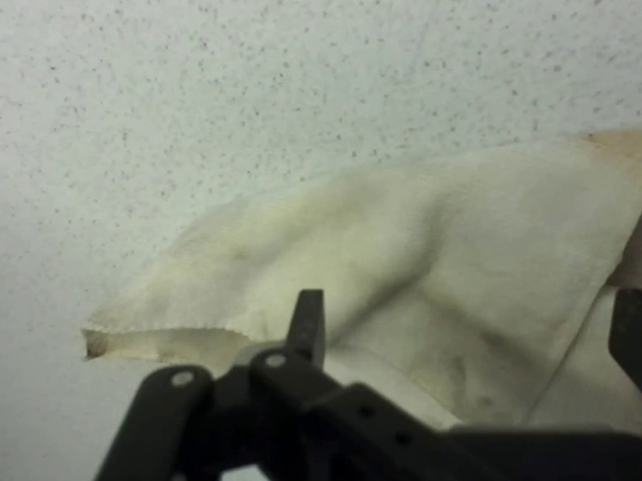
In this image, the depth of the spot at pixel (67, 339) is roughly 0.37 m.
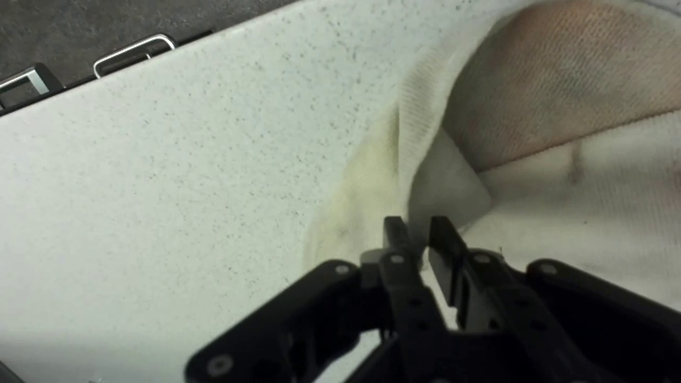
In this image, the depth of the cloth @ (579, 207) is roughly 0.19 m.
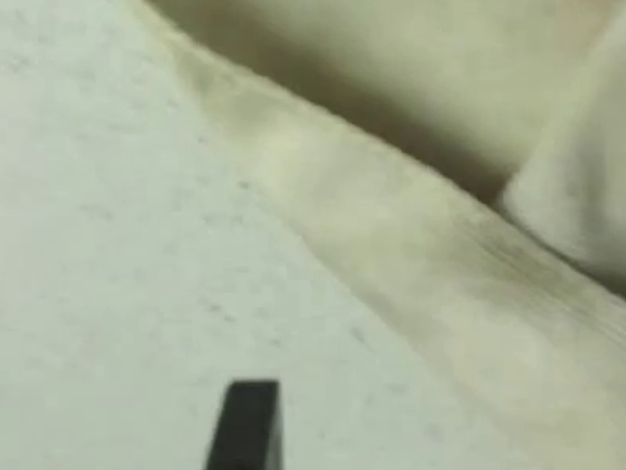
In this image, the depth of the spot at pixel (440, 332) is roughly 0.31 m.
